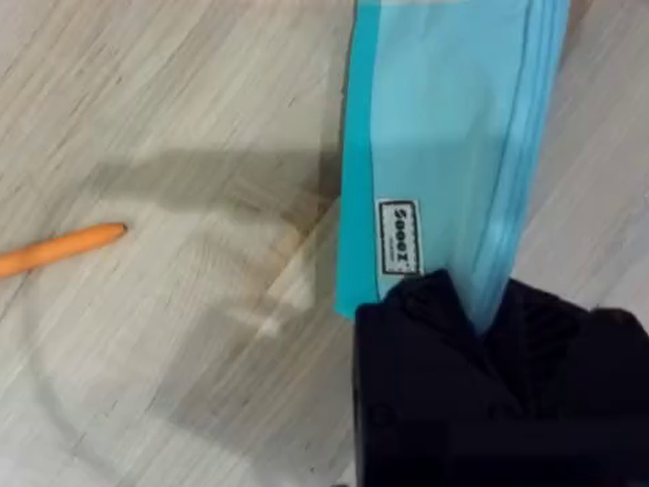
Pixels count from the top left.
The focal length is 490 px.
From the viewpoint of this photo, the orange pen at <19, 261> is 232 millimetres away.
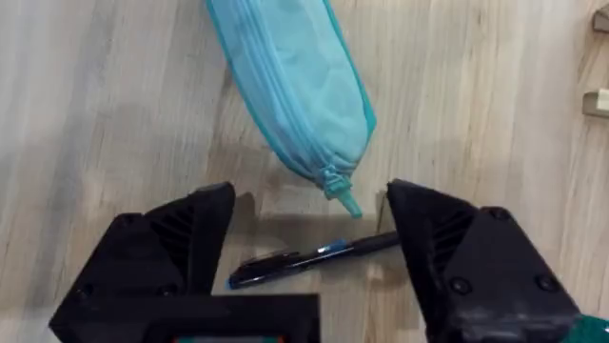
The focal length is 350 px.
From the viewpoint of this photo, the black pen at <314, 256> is 255 millimetres away.
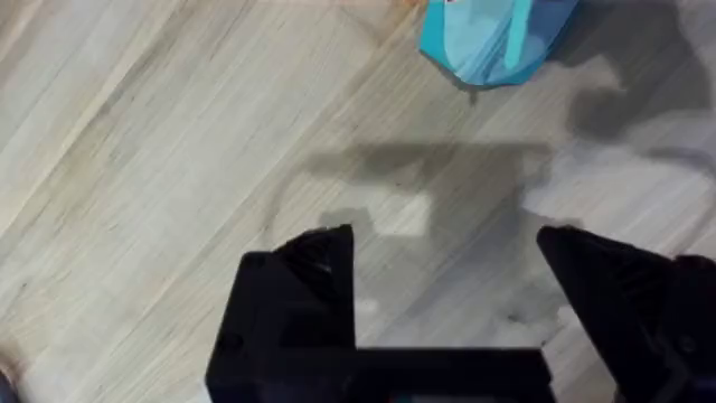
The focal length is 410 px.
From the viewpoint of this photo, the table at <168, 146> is 315 millimetres away.
